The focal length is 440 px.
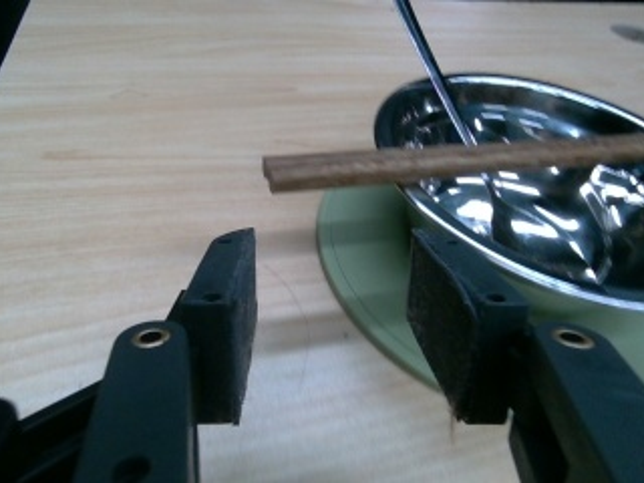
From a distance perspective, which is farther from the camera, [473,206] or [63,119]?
[63,119]

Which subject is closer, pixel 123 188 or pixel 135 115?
pixel 123 188

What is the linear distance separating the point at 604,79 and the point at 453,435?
34.6cm

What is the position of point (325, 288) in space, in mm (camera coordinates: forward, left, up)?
(176, -1, -19)

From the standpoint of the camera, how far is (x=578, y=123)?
211 millimetres

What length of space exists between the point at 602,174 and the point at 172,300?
191 millimetres

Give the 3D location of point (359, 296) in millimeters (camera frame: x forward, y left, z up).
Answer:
(171, -14, -21)

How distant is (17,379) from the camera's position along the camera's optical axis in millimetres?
132

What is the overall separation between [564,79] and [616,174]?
0.637 feet

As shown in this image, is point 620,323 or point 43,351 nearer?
point 43,351

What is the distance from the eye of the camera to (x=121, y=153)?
214mm

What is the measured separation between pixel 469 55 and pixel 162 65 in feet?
0.792

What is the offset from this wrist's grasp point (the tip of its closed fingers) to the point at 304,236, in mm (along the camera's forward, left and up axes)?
(80, 9, 10)

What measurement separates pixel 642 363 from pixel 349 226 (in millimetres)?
122

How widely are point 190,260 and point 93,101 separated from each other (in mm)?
135

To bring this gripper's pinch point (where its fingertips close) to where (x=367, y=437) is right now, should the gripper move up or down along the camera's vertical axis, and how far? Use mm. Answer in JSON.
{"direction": "down", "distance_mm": 54}

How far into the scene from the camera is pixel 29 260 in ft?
0.532

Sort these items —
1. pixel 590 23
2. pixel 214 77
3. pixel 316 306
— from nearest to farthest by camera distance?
pixel 316 306
pixel 214 77
pixel 590 23

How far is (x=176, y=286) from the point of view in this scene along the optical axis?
6.50 inches

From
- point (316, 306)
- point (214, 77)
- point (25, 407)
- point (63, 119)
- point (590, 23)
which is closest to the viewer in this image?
point (25, 407)

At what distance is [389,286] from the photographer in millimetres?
176

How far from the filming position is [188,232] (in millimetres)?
185

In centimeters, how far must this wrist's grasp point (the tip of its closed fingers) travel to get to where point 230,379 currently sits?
4.6

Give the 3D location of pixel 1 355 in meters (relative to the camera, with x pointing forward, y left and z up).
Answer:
(0.136, 0.106, -0.038)

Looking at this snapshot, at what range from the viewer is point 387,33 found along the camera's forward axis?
1.213 feet

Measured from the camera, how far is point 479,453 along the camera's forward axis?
0.141 metres

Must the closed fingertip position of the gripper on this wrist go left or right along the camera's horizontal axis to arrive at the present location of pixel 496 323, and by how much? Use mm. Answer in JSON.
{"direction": "right", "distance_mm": 27}
